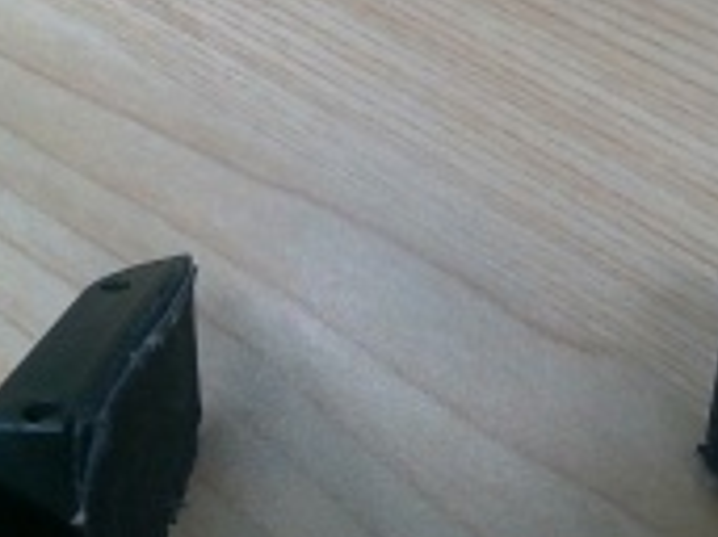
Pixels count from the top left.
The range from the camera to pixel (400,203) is 12 cm.
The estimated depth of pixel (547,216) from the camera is 12 cm.
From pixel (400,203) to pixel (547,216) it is 2 cm.
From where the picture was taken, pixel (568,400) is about 11 cm away.
